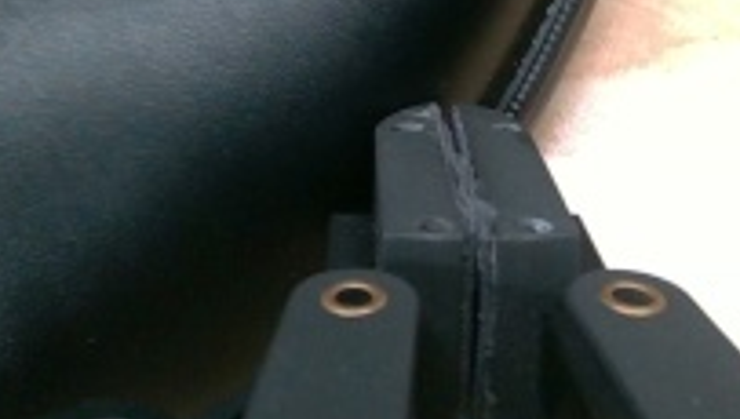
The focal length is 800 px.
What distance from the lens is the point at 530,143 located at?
9.4cm

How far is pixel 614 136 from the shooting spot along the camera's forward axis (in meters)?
0.133

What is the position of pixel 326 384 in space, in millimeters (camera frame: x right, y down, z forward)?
(-3, 13, 63)

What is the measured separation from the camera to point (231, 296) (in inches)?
3.80

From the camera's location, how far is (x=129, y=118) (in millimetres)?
89

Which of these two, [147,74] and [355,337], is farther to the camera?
[147,74]

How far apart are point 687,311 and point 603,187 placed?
65 mm

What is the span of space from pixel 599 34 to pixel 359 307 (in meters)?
0.088

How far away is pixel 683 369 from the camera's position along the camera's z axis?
63 mm

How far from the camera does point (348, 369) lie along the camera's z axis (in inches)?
2.52

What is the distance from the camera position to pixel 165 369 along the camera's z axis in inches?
3.76

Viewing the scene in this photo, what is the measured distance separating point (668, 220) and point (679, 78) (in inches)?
0.98

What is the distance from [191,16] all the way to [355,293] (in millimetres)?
39

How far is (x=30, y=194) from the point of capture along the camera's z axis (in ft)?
0.285

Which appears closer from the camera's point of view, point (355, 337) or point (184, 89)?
point (355, 337)

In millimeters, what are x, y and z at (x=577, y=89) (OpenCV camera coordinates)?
(36, -21, 136)

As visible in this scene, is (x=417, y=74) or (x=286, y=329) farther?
(x=417, y=74)

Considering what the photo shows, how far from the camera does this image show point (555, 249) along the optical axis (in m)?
0.078

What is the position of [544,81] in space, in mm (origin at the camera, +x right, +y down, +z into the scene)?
(28, -21, 126)

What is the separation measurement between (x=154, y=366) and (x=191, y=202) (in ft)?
0.065

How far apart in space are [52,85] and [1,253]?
1.9 centimetres
